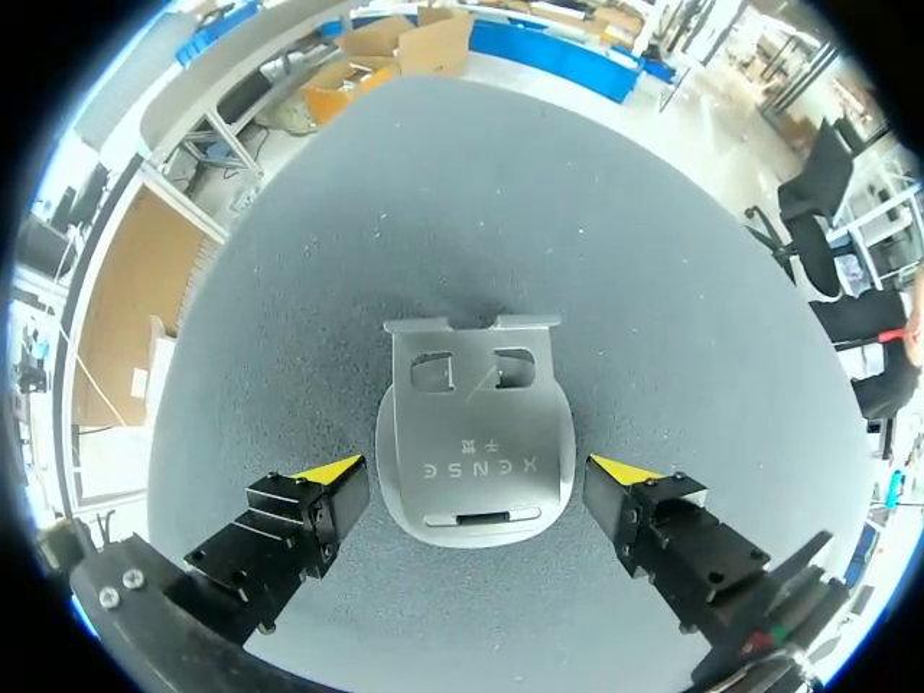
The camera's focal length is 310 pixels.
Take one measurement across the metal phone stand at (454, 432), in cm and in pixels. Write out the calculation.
Real size ~ 8.6 cm
Opposite edges: (377, 436), (574, 428)
Apparent size = sqrt((574 - 377)**2 + (436 - 428)**2) = 197 px
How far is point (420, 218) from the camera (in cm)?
14.0
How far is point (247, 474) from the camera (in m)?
0.116
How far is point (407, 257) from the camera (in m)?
0.136
